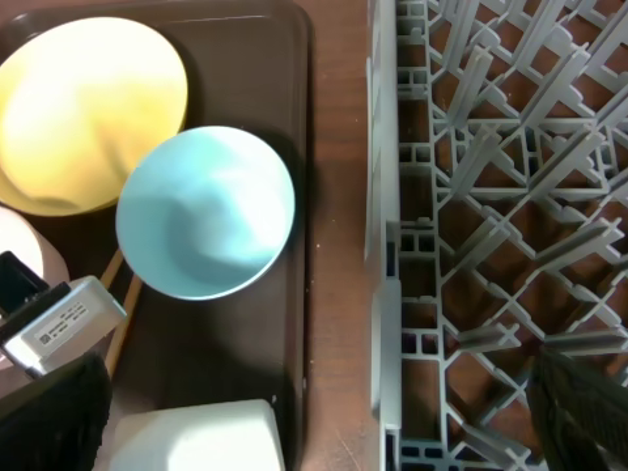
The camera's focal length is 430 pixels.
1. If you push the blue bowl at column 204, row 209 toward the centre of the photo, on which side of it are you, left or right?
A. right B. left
B
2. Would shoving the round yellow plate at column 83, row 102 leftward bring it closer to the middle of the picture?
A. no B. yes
A
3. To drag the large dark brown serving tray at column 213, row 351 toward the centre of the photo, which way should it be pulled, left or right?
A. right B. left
A
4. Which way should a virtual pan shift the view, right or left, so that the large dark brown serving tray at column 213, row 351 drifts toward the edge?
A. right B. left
A
